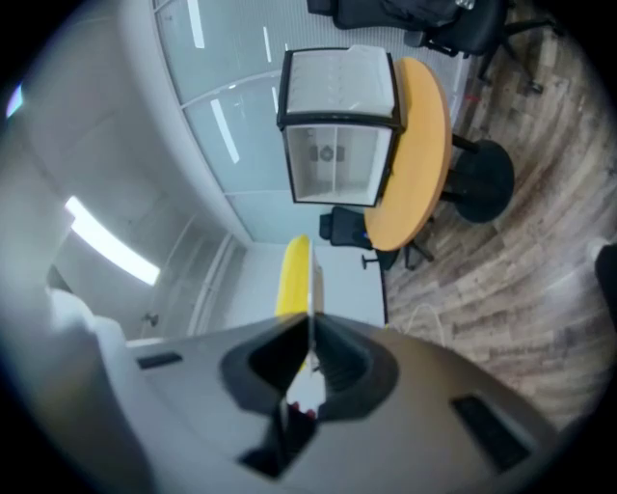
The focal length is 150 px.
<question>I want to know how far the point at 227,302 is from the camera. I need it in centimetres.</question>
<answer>213.9 cm</answer>
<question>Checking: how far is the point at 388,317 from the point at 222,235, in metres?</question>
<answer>3.168 m</answer>
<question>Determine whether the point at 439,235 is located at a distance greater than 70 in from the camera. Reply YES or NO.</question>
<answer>NO</answer>
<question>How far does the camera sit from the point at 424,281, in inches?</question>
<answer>47.8 in</answer>
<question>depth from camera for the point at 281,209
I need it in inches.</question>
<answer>70.4 in</answer>
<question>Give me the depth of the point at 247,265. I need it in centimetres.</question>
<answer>248.6 cm</answer>
